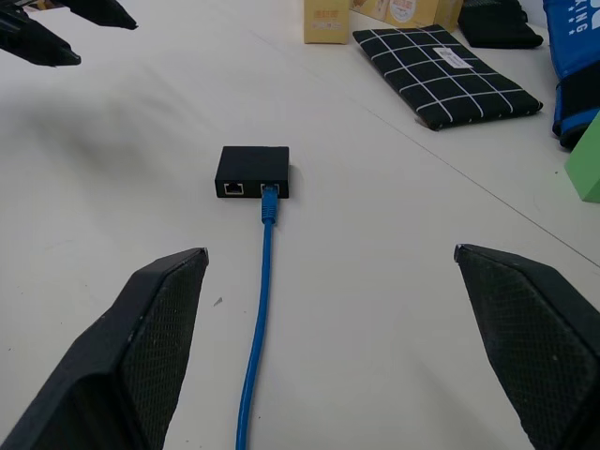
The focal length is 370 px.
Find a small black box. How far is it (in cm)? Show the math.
Pixel: (247, 168)
Opposite edges: (217, 172), (288, 172)
Span in the image = 288 - 217 = 71 px
Actual span ≈ 5.4 cm
Depth = focal length * actual span / span in the image = 370 * 5.4 / 71 = 28.1 cm
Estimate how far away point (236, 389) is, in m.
0.186
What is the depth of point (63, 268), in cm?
23.8
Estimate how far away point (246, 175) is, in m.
0.276
